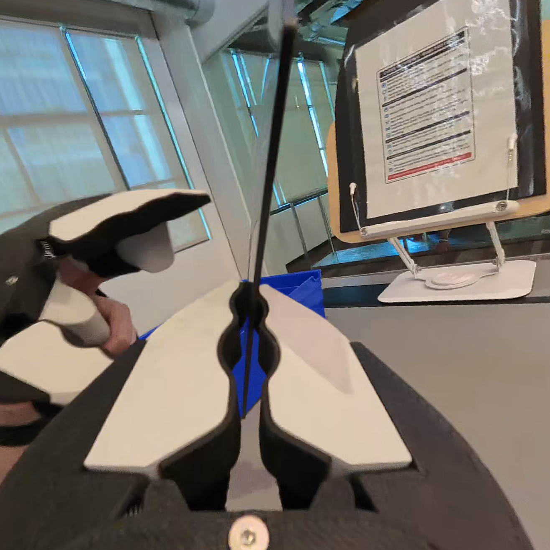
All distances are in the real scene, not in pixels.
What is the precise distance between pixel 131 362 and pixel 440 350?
0.430m

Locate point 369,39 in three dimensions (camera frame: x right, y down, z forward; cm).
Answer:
(14.9, -37.8, 59.4)

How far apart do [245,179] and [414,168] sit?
3.531 meters

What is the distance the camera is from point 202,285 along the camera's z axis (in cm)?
362.1

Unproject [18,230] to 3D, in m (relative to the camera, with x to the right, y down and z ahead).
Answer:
(-0.151, -0.026, 0.191)

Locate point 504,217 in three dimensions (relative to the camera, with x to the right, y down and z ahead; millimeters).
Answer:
(304, -74, 481)

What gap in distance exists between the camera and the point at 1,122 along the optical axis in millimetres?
2472

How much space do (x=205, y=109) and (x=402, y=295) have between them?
345.5 centimetres

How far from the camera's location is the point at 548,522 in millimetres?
214

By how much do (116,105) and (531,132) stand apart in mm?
3551

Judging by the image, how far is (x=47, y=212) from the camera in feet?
0.642

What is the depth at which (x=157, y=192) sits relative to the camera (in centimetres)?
18.9

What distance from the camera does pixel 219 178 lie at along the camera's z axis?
3702 millimetres

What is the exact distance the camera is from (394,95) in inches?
22.52

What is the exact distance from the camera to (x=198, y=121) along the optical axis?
141.80 inches

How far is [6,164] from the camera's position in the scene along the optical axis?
2.462 meters

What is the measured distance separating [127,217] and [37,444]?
144mm
